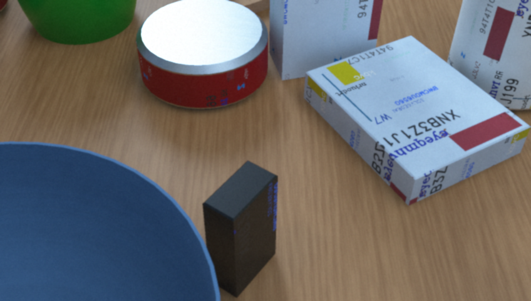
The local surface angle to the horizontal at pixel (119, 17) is 76 degrees.
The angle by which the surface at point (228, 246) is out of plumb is 0 degrees.
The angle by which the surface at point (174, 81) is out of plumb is 0 degrees.
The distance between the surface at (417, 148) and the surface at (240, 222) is 5 in.
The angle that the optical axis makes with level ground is 44 degrees.
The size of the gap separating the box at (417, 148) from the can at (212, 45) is 1 in.
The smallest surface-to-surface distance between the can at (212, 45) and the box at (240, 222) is 4 in.
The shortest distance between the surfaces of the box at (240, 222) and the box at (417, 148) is 3 in.
